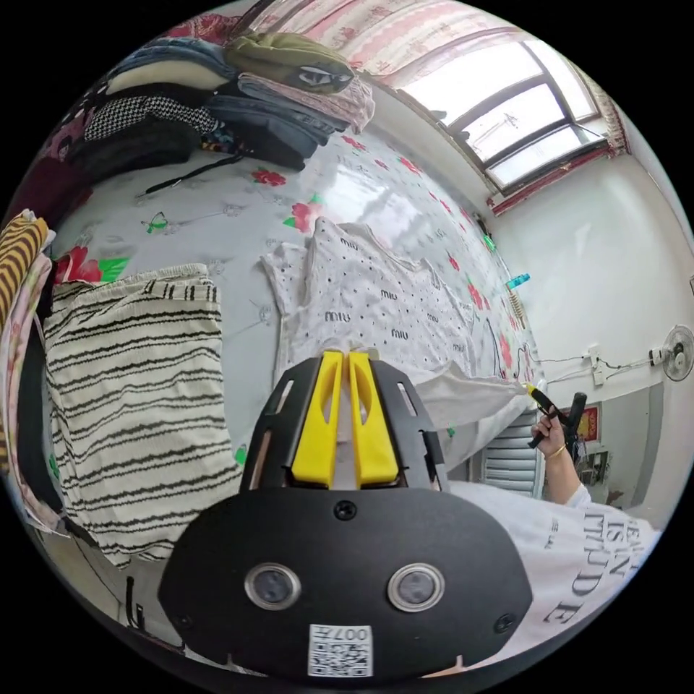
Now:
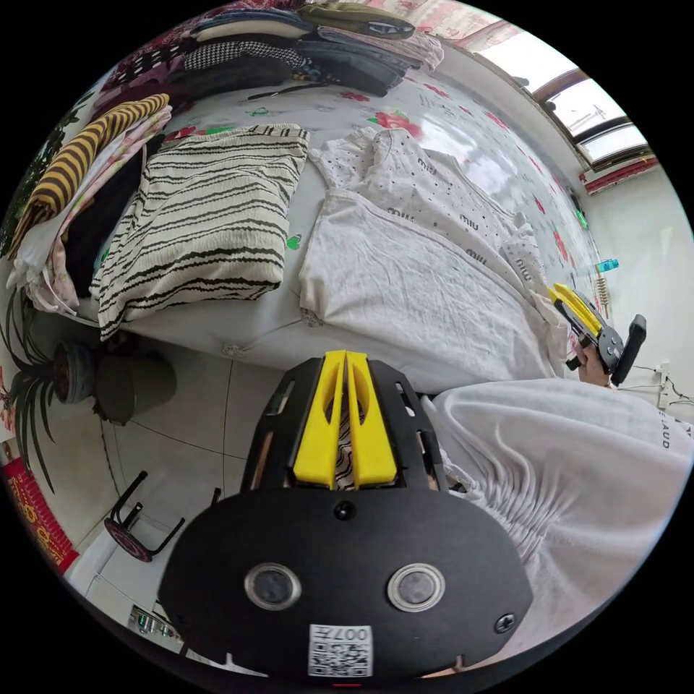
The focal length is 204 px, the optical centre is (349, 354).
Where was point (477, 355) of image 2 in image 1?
hidden
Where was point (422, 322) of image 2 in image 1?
hidden
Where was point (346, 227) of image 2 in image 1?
hidden
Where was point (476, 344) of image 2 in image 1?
hidden
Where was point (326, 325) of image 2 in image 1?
hidden
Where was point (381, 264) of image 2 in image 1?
hidden
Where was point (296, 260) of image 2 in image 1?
hidden
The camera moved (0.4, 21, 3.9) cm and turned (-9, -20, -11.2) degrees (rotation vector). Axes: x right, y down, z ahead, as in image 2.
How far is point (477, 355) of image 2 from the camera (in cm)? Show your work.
Same point in image 1: hidden, so can't triangulate
Estimated depth ≈ 28.6 cm
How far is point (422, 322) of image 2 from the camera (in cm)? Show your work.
Same point in image 1: hidden, so can't triangulate
Estimated depth ≈ 25.9 cm
